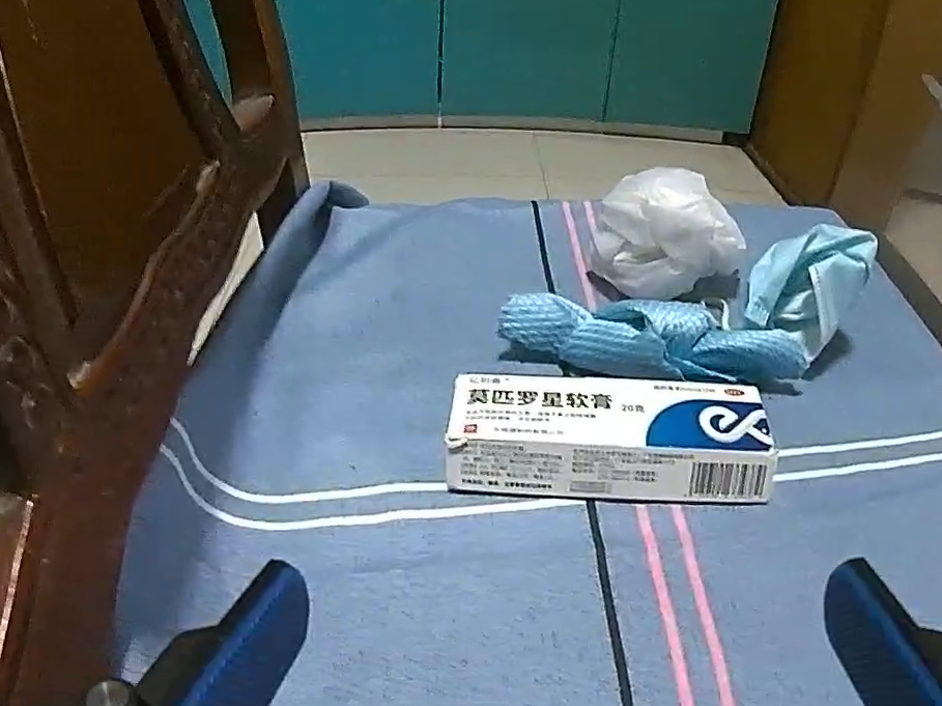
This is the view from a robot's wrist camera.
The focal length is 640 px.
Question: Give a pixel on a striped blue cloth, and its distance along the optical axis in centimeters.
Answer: (486, 655), 19.9 cm

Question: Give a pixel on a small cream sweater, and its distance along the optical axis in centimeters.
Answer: Small cream sweater not found

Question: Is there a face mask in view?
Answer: Yes

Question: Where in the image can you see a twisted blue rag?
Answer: (652, 344)

